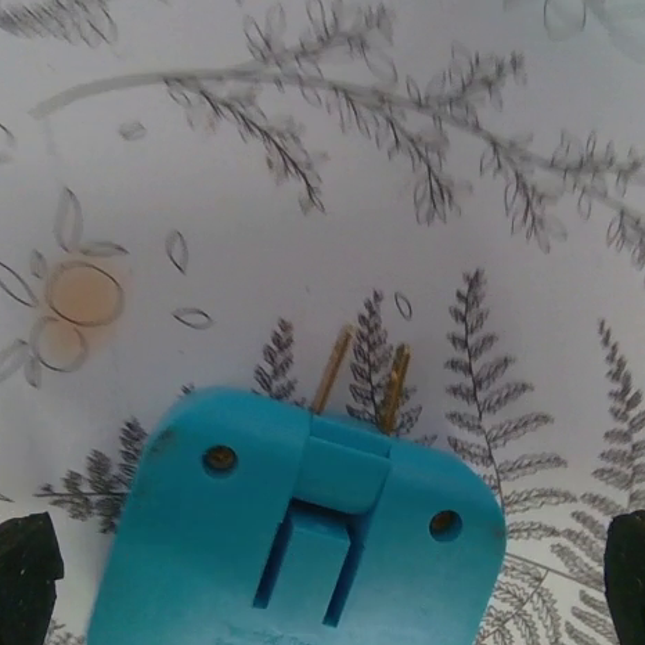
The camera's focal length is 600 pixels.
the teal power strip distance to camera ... 4 inches
